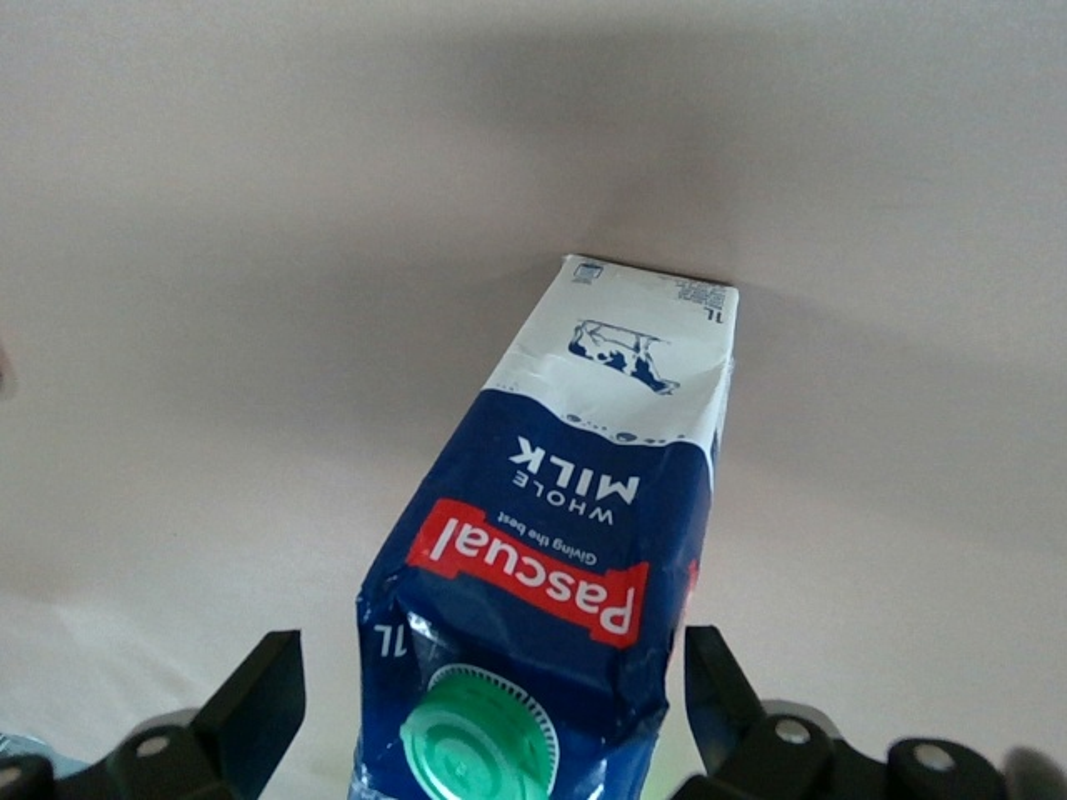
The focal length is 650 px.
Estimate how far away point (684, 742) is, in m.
0.444
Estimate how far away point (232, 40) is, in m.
0.268
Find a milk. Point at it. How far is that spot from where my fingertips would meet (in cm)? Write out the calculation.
Where the fingertips would meet: pixel (495, 637), depth: about 16.4 cm
Milk: pixel (566, 535), depth: about 15.7 cm
Ahead = object depth - fingertip depth = 15.7 - 16.4 = -0.7 cm
Right of the fingertips: about 1.8 cm
Down from the fingertips: about -2.7 cm
Straight-line distance = sqrt(ahead^2 + right^2 + down^2) = sqrt((-0.7)^2 + 1.8^2 + (-2.7)^2) = 3.3 cm
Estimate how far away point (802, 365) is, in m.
0.275
